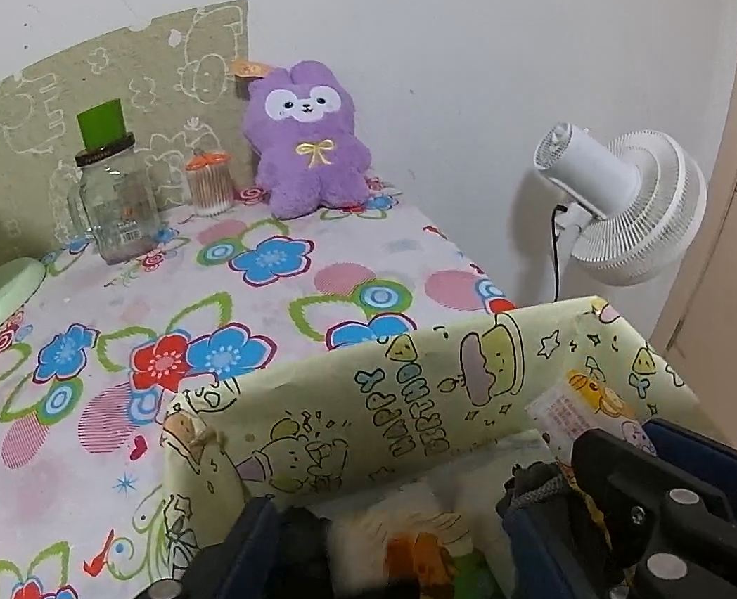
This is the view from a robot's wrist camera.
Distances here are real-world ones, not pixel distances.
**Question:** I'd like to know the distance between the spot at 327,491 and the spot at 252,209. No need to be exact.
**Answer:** 42 centimetres

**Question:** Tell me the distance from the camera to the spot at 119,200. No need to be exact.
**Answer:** 42 centimetres

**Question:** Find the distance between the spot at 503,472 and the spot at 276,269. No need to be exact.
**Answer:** 29 centimetres

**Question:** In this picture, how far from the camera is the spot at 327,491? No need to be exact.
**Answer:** 18 centimetres

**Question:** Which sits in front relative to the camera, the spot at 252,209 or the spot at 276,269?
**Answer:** the spot at 276,269

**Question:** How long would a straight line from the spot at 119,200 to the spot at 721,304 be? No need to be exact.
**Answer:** 126 centimetres

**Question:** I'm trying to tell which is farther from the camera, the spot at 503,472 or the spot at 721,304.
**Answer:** the spot at 721,304

